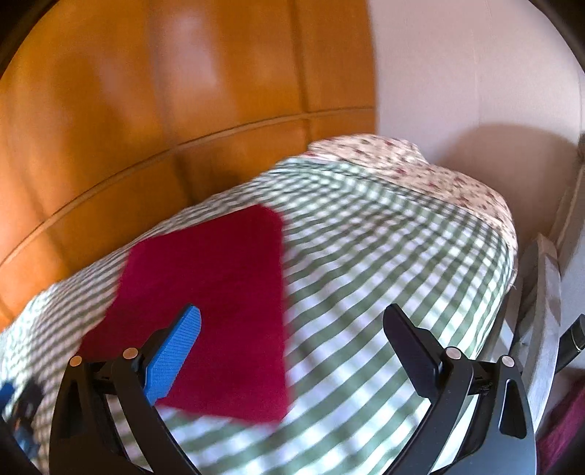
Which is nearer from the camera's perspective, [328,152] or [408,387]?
[408,387]

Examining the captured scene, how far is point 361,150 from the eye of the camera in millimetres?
587

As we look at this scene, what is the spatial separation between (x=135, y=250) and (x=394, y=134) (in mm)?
921

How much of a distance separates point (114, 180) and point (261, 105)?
0.41 meters

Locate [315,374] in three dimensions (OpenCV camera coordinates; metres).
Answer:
(0.021, 0.117, 0.182)

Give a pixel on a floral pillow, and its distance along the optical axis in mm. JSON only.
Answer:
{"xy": [421, 172], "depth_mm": 531}

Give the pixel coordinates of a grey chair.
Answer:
(541,311)

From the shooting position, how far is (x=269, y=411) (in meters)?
0.12

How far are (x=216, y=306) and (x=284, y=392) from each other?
91 mm

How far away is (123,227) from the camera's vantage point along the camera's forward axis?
0.44 metres

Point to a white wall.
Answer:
(475,73)

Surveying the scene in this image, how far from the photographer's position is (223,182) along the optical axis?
0.56 metres

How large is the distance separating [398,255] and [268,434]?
0.884ft

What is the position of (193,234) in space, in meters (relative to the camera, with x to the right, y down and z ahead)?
(-0.127, -0.014, 0.272)

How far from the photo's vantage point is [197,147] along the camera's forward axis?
0.47 meters

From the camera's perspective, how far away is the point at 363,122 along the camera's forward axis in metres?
0.75

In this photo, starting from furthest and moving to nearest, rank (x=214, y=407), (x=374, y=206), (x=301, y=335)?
(x=374, y=206)
(x=301, y=335)
(x=214, y=407)

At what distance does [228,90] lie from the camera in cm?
43.8

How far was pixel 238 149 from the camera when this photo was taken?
21.27 inches
